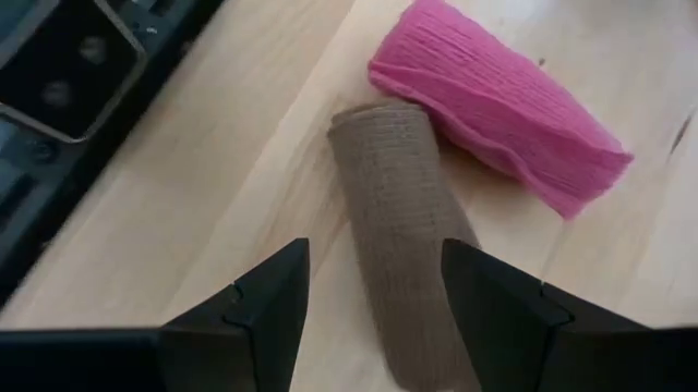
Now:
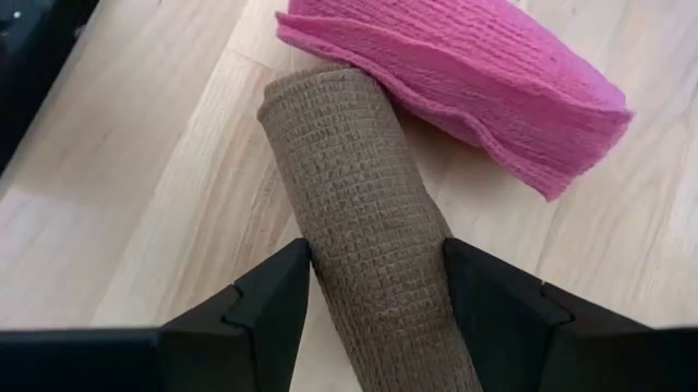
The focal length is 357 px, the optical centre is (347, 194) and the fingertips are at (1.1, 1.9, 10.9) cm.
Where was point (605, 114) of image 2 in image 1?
[615, 156]
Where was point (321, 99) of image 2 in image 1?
[381, 128]
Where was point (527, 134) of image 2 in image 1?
[554, 167]
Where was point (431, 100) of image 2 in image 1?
[483, 137]
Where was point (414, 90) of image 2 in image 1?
[472, 128]
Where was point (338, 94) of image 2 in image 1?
[396, 125]
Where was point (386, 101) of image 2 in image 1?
[433, 133]
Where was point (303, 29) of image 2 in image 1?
[390, 75]
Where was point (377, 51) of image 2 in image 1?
[448, 97]
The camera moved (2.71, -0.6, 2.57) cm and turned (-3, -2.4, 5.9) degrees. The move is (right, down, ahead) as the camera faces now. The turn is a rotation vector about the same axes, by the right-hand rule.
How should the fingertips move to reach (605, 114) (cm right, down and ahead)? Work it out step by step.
Match in image 1: (615, 156)
Lens distortion: small, but the parallax is too slight for a reliable depth
Depth ≈ 9.3 cm
Right of the camera = (x - centre x) * depth / focal length = (605 - 347) * 9.3 / 357 = 6.7 cm
Down from the camera = (y - centre y) * depth / focal length = (114 - 194) * 9.3 / 357 = -2.1 cm
From the fingertips = (right, down, depth) - fingertips = (6.7, -2.1, 9.3) - (1.1, 1.9, 10.9) = (5.6, -4.0, -1.6) cm
Would the fingertips close on that exact spot? no
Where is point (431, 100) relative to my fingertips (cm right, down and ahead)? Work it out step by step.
Match in image 1: (483, 137)
Lens distortion: small
With the camera's turn undone = (483, 137) rotated by (3, 2.4, -5.9) degrees = (494, 102)
Disparity in x = 494 - 431 = 63 px
Pixels from centre = 494 - 347 = 147 px
Depth = (focal length * move right - pixels from centre * move ahead) / disparity = (357 * 2.71 - 147 * 2.57) / 63 = (967.47 - 377.79) / 63 = 589.68 / 63 = 9.4 cm
Right of the camera = (x - centre x) * depth / focal length = (431 - 347) * 9.4 / 357 = 2.2 cm
Down from the camera = (y - centre y) * depth / focal length = (100 - 194) * 9.4 / 357 = -2.5 cm
From the fingertips = (right, down, depth) - fingertips = (2.2, -2.5, 9.4) - (1.1, 1.9, 10.9) = (1.1, -4.4, -1.5) cm
Would the fingertips close on that exact spot? no
